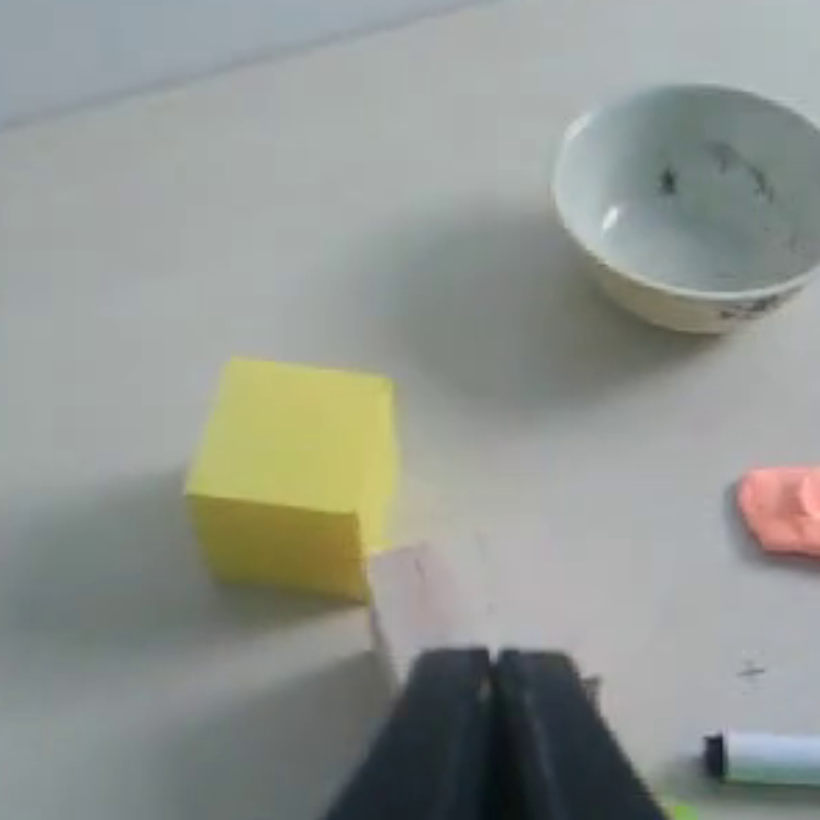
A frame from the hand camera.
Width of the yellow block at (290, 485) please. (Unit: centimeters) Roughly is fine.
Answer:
It's about 7 centimeters across.
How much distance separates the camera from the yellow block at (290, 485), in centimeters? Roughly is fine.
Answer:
Maybe 46 centimeters.
